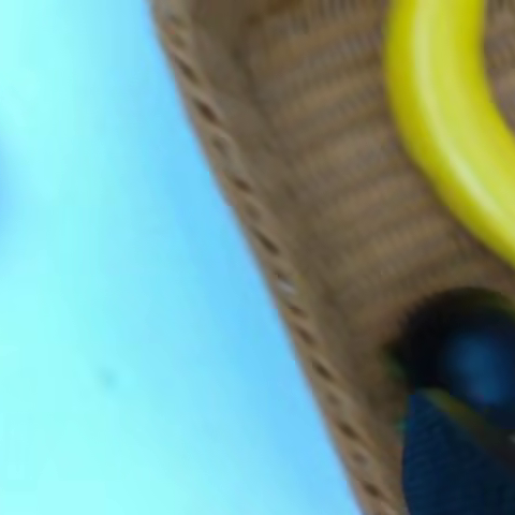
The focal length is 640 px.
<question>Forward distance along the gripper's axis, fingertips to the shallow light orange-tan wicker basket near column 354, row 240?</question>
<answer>179 mm</answer>
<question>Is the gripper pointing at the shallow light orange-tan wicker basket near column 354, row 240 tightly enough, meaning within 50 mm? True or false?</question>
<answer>false</answer>
